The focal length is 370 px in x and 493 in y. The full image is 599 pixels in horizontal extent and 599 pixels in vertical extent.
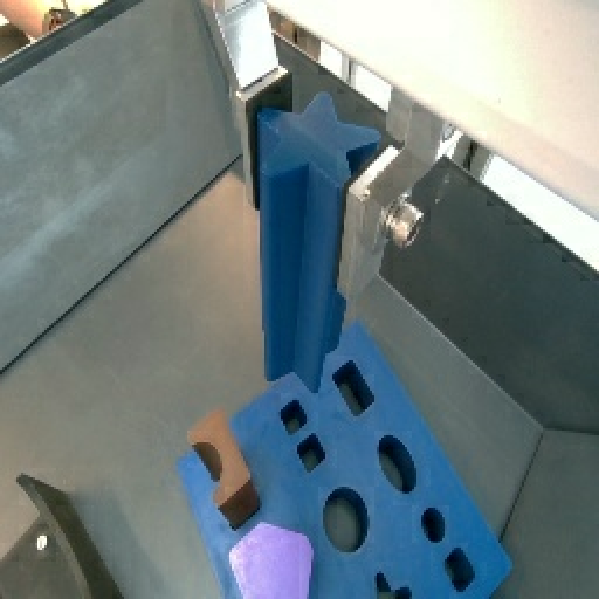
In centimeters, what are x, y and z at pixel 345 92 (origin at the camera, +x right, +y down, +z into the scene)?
(6.3, -18.7, 43.7)

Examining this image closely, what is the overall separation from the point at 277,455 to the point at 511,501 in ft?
0.856

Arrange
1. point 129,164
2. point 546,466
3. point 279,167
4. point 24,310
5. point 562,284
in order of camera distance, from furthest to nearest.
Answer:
1. point 129,164
2. point 24,310
3. point 546,466
4. point 562,284
5. point 279,167

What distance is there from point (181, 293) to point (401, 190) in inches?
16.91

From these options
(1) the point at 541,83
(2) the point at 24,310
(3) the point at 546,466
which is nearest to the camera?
(1) the point at 541,83

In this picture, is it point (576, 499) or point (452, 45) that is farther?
point (576, 499)

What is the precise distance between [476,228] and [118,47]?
0.488m

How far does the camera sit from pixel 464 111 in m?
0.071

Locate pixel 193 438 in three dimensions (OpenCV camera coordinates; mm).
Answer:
(-74, 77, 270)

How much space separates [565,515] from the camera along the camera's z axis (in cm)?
35.2

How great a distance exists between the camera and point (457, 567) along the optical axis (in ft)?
1.149

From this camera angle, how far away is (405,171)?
0.346 feet

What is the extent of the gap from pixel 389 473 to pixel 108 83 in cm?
51.4

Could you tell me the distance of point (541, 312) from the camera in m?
0.378

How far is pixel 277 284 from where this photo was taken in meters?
0.143

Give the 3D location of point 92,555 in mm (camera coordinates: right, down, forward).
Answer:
(-195, 187, 352)

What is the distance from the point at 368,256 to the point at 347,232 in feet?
0.038

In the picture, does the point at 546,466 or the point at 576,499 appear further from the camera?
the point at 546,466

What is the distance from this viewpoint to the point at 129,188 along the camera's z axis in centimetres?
50.6

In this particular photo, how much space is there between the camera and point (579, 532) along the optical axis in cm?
33.7

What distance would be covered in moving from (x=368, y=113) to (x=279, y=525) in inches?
13.65

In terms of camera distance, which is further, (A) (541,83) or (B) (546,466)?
(B) (546,466)

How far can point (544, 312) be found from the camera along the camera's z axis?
0.376 meters
